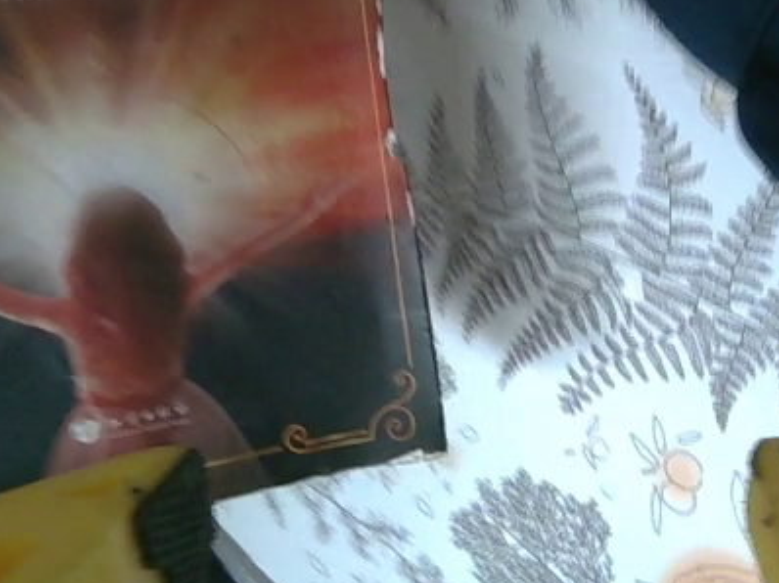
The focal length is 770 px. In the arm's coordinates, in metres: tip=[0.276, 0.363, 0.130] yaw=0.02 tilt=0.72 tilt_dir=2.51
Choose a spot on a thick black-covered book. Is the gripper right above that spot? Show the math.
Thick black-covered book: pixel (141, 235)
Where the gripper would land: (746, 313)
Error right in the picture ≈ -0.108 m
Error up in the picture ≈ 0.024 m
Picture right, in the arm's axes = (cos(yaw), sin(yaw)) = (cos(0.02), sin(0.02)) = (1.000, 0.020)
Picture up, in the arm's axes = (-sin(yaw), cos(yaw)) = (-0.020, 1.000)
Move = error right * picture right + error up * picture up = -0.108 * (1.000, 0.020) + 0.024 * (-0.020, 1.000) = (-0.108, 0.022) m
Goal = tip + move = (0.276, 0.363) + (-0.108, 0.022) = (0.168, 0.385) m
Distance to move = sqrt((-0.108)^2 + 0.022^2) = 0.110 m
Lined up (within 0.02 m)? 0.110 >= 0.02, so no
